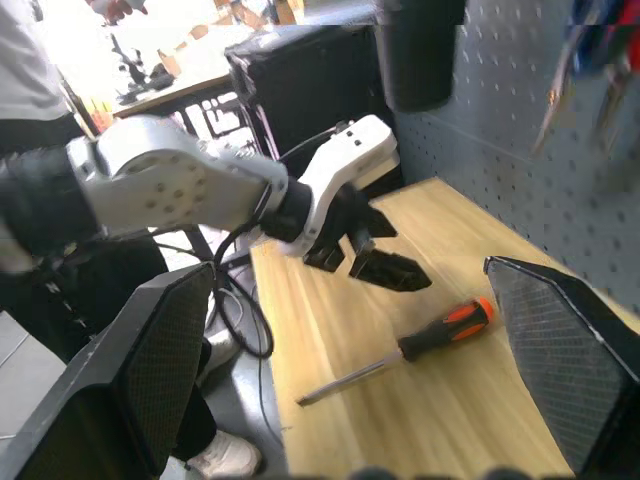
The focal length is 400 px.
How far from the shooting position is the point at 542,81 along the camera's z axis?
318mm

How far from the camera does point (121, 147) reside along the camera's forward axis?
0.22m

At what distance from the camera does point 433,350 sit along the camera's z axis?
0.32 m

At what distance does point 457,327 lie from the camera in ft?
1.03

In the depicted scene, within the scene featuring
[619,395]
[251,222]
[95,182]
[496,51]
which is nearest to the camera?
[619,395]

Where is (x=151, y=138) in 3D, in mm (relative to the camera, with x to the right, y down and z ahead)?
(-97, -60, 226)

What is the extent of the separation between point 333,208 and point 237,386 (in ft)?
3.37

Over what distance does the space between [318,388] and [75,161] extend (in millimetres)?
237

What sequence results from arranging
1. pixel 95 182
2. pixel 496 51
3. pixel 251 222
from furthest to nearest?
1. pixel 496 51
2. pixel 251 222
3. pixel 95 182

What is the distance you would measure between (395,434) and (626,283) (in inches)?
8.58

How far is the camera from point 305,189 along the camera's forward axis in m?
0.29

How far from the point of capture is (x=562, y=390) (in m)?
0.07

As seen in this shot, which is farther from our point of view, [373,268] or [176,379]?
[373,268]

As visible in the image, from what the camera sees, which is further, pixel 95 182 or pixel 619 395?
pixel 95 182

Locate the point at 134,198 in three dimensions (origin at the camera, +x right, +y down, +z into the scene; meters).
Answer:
(-0.110, -0.025, 0.234)

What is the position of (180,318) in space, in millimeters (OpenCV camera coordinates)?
(-28, 16, 80)

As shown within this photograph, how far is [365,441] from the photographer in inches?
10.66

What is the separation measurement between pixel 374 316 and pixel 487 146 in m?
0.23

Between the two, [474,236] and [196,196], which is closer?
[196,196]

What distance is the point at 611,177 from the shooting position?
286 millimetres

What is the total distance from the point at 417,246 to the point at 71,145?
33.6 centimetres

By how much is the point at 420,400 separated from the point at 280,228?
161mm

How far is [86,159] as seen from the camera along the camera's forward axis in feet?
0.73
